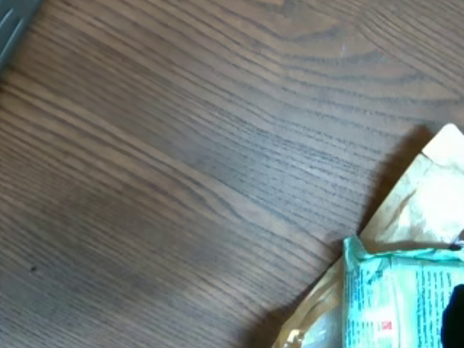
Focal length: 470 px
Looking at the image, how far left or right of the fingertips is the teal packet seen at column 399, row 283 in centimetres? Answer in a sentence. With respect to the gripper tips, the lateral displacement of the teal packet seen at column 399, row 283 is 9.8 cm right.
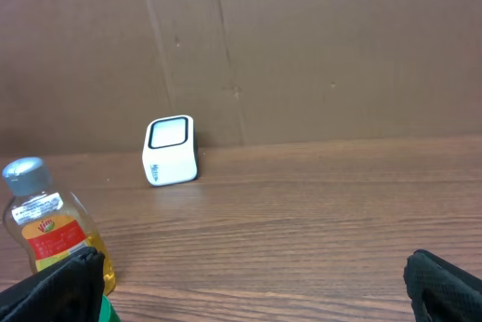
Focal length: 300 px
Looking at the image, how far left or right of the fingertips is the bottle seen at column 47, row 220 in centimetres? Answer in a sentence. With respect to the gripper tips, the lateral displacement of the bottle seen at column 47, row 220 is 19.8 cm left.
